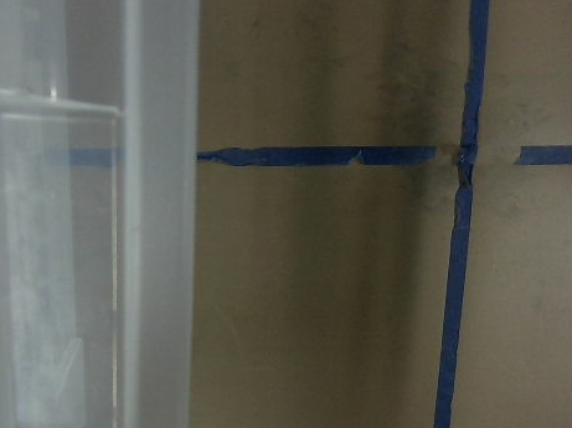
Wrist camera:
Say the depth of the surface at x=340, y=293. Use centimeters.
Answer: 32.7 cm
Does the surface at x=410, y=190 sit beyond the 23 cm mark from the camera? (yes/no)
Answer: yes
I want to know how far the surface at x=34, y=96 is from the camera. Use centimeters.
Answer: 27.3 cm
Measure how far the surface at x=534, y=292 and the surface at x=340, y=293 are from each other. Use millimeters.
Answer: 113 mm
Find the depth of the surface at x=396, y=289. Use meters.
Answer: 0.330 m
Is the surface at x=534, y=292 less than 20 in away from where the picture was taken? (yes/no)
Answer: yes
